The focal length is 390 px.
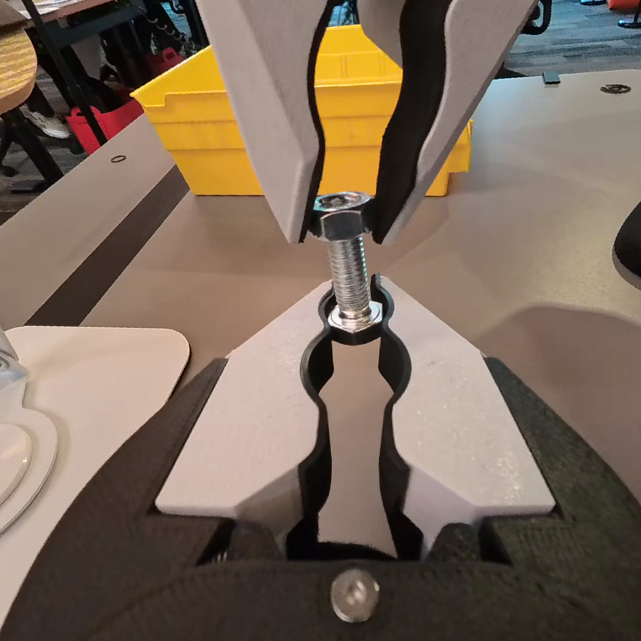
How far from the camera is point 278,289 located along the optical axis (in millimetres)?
307

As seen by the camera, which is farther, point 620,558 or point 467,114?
point 467,114

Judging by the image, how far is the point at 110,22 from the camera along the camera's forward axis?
2.16 meters

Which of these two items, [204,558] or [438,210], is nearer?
[204,558]

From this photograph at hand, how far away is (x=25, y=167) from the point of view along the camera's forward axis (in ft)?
8.47

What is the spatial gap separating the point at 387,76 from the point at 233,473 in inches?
20.28

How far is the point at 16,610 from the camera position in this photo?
0.06 metres

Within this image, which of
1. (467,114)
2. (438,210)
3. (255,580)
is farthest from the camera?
(438,210)

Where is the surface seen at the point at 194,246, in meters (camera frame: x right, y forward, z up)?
(-0.110, 0.367, 0.067)

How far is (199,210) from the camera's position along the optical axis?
41.4 centimetres

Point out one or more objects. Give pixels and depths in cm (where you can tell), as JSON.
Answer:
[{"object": "silver bolt", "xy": [347, 275], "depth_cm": 10.5}, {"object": "yellow bin", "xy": [204, 139], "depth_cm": 37.4}, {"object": "hex nut", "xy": [341, 221], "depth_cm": 9.2}, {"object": "grey table", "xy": [598, 437]}]

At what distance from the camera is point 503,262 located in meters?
0.28

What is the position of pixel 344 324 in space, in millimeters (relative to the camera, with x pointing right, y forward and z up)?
(8, 112, -1)

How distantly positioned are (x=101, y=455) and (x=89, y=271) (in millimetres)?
200

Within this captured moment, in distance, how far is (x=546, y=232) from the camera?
0.30 metres

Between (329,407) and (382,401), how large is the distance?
0.03m

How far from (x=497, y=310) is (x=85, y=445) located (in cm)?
26.4

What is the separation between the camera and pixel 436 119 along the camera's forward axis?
8.1 centimetres
